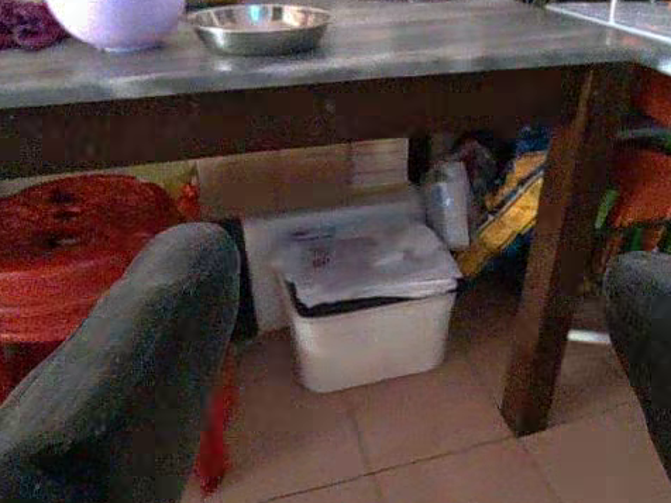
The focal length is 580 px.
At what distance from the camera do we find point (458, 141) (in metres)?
1.234

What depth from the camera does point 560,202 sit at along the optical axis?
30.14 inches

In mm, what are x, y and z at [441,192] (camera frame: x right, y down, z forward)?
(219, -121, 1150)

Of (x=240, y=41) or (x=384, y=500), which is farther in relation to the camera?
(x=384, y=500)

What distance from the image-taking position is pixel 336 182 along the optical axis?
1174mm

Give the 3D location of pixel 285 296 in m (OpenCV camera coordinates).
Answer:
(-0.088, 0.082, 1.065)

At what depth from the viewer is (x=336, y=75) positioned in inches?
21.85

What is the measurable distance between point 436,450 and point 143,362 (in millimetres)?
1037

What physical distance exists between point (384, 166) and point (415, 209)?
11.2 cm

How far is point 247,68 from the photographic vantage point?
0.546 meters

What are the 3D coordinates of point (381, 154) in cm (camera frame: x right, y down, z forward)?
(9.8, -20.4, 118.7)

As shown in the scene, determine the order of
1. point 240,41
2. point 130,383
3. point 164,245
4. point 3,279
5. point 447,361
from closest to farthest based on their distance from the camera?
point 130,383 → point 164,245 → point 240,41 → point 3,279 → point 447,361

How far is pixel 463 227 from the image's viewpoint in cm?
115.4

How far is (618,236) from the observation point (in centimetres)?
121.5

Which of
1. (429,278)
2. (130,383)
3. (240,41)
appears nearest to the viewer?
(130,383)

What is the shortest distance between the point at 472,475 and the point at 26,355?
718 mm

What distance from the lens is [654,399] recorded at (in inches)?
3.23

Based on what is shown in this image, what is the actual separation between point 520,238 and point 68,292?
798 millimetres

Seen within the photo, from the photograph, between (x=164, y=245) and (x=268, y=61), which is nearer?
(x=164, y=245)

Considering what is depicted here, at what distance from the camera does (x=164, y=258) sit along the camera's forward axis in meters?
0.087

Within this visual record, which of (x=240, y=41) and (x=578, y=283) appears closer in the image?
(x=240, y=41)

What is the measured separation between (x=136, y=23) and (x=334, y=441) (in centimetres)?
77.0

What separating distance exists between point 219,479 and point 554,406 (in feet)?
2.076
